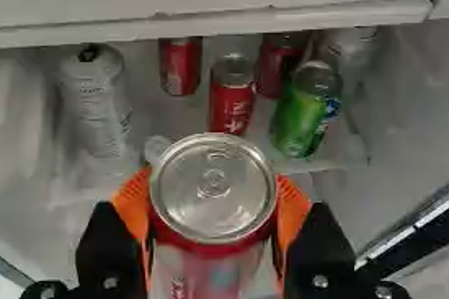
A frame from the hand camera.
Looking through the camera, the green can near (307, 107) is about 41.2 centimeters away.
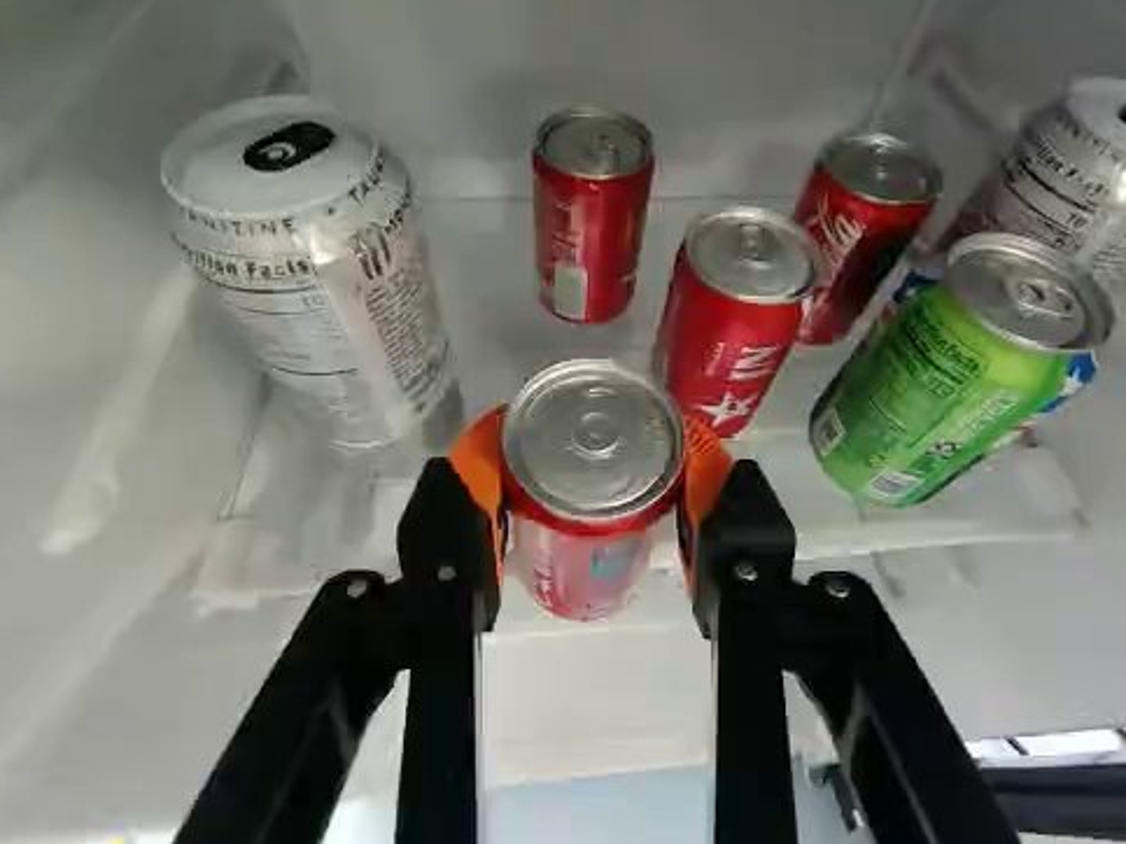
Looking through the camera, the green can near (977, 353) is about 18.0 centimeters away.
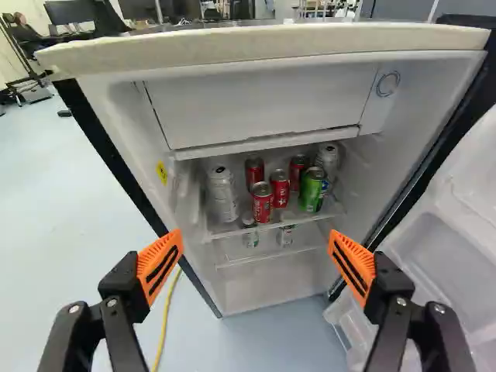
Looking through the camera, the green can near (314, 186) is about 44.5 centimeters away.
